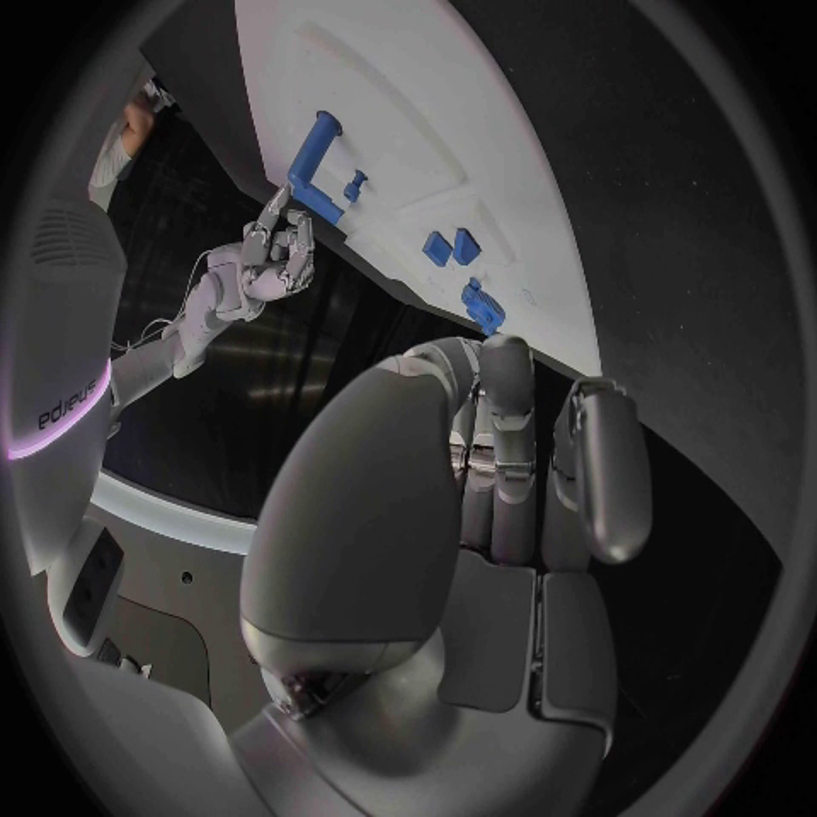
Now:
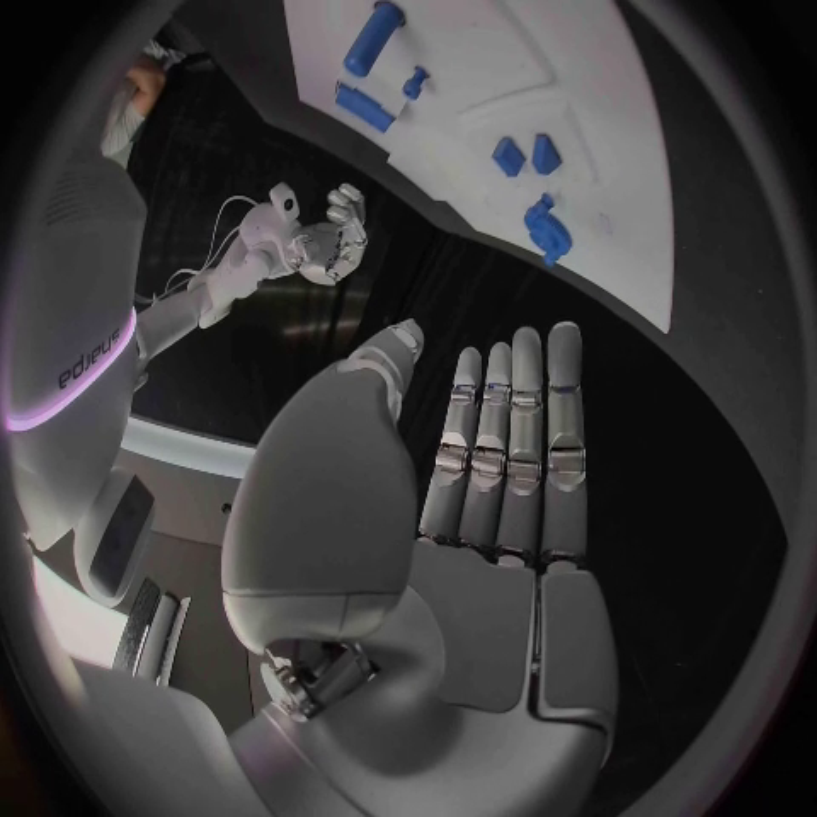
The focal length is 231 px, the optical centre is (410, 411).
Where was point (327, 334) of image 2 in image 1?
[292, 398]
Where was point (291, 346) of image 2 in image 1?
[257, 409]
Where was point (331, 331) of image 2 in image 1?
[296, 395]
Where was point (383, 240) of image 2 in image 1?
[347, 311]
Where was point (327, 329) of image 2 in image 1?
[292, 393]
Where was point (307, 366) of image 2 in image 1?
[271, 433]
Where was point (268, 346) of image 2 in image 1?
[232, 410]
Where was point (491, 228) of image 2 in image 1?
[439, 303]
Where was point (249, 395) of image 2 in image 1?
[212, 458]
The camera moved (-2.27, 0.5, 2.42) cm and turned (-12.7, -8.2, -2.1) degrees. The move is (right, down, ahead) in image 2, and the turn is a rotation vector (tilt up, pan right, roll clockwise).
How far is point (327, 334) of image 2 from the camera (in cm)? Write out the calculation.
In image 1: (292, 398)
Lens distortion: too large to triangulate
Depth by eye ~ 115.7 cm
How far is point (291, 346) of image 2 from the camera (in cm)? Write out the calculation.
In image 1: (257, 409)
Lens distortion: too large to triangulate
Depth by eye ~ 112.5 cm
